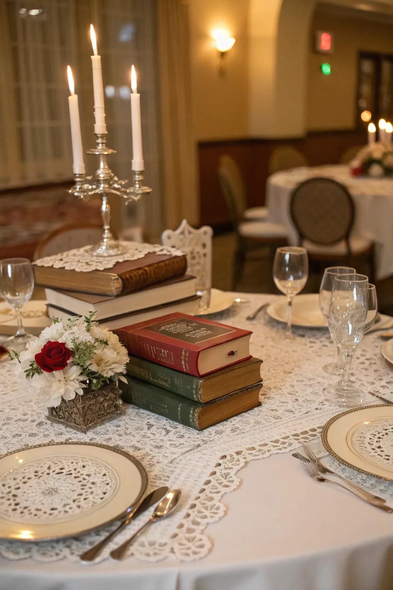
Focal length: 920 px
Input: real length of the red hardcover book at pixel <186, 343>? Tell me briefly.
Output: close to 23 centimeters
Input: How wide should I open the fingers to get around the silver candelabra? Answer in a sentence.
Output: That'd be about 16 centimeters.
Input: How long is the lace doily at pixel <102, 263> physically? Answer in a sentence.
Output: It's about 30 centimeters long.
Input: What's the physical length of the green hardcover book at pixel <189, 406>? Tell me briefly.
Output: Looks like 23 centimeters.
